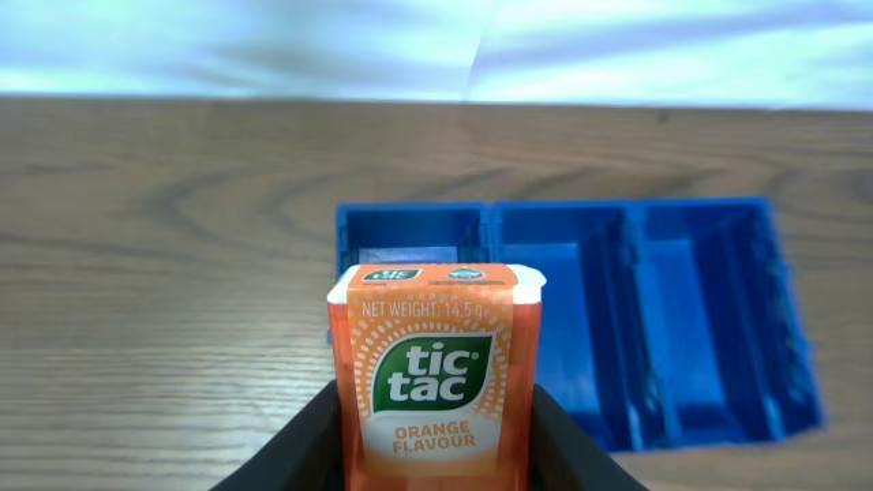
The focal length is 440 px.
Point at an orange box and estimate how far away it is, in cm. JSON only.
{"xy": [434, 322], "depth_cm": 7.7}
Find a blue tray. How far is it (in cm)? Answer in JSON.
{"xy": [659, 362], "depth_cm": 27.4}
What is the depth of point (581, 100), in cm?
40.9
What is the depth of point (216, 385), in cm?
32.6
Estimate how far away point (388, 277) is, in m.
0.082
